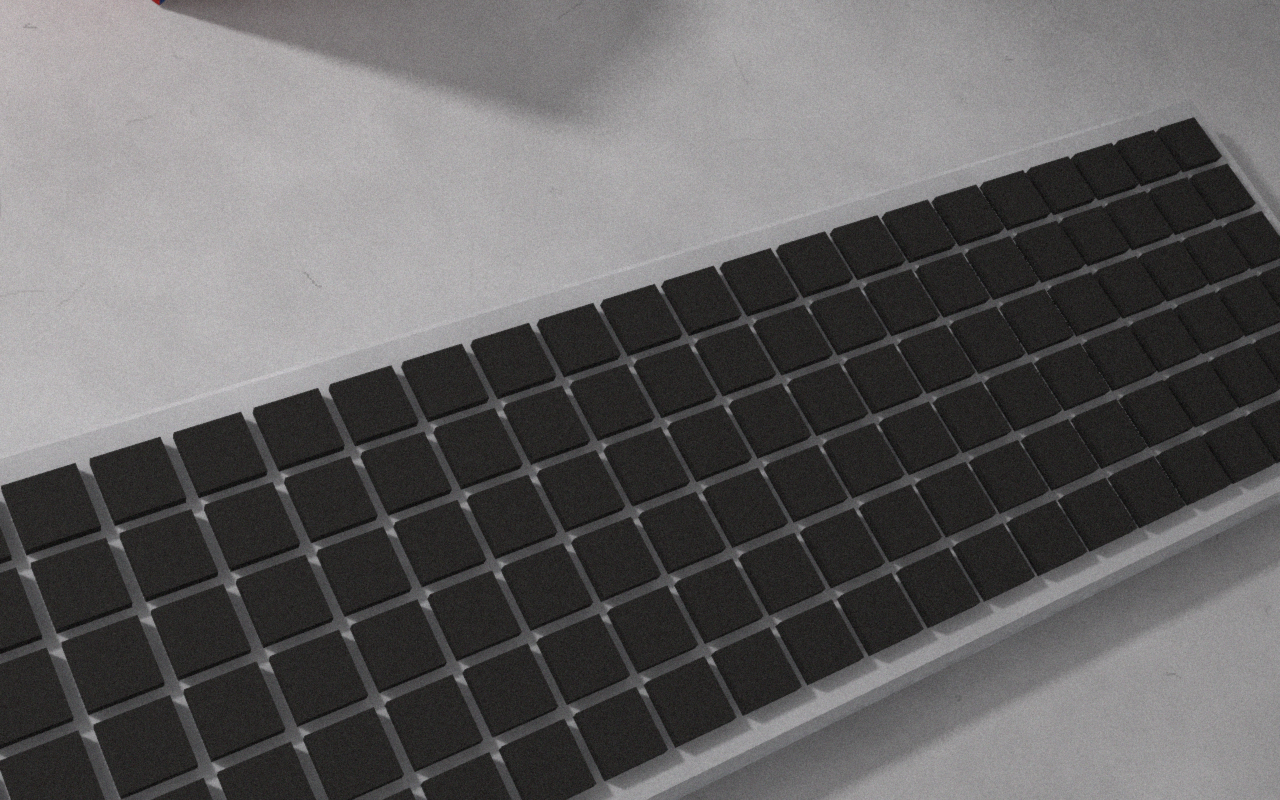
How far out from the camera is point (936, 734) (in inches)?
15.54

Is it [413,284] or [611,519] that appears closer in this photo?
[611,519]

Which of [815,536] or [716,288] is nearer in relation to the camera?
[815,536]

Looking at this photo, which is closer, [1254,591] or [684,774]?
[684,774]

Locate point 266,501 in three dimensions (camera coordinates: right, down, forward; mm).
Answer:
(-84, 23, 353)

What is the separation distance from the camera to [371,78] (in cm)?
43.9

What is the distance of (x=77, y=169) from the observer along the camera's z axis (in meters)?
0.398

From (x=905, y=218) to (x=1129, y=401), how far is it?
8.2cm

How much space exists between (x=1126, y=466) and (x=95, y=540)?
27.1cm

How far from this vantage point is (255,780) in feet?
1.063

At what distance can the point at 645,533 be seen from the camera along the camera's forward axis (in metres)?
0.381

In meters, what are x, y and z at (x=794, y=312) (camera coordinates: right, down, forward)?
(0.042, -0.024, 0.422)

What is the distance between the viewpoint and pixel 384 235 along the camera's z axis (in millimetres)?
416

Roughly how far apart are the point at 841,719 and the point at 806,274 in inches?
4.76

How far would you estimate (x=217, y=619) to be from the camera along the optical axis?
1.106ft

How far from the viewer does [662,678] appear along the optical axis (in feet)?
1.185

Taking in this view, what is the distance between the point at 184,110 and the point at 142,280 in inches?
2.14

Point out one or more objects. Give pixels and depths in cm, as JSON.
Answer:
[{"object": "keyboard", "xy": [655, 496], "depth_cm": 38.5}]
